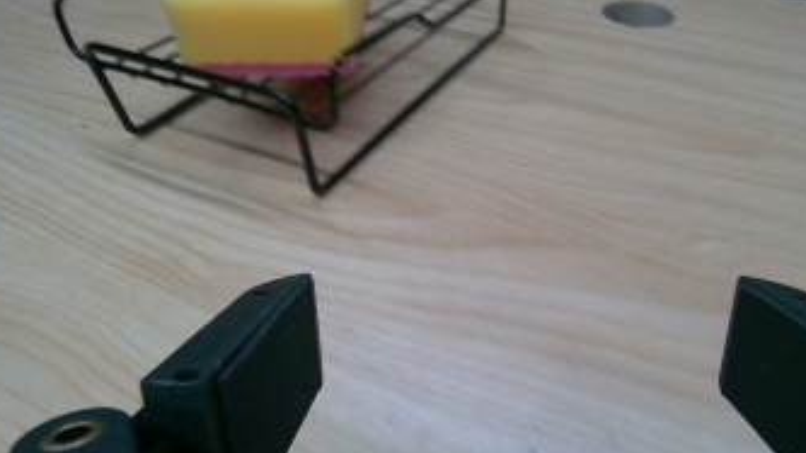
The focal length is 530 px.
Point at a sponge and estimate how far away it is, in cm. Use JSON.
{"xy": [245, 35], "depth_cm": 20.3}
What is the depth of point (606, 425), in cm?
15.0
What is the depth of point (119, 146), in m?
0.243
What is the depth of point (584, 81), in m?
0.290
